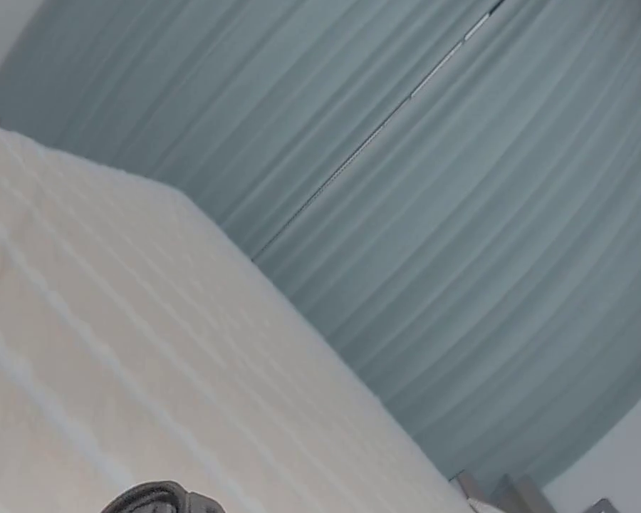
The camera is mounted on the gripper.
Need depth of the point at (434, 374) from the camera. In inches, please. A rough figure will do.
58 inches.

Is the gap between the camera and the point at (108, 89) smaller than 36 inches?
No.

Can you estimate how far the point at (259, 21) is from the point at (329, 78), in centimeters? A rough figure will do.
36 centimeters.

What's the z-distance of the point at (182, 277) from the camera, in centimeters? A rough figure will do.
51 centimeters.

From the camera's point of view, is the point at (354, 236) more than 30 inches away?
Yes.

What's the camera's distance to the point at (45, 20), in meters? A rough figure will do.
1.33 meters.

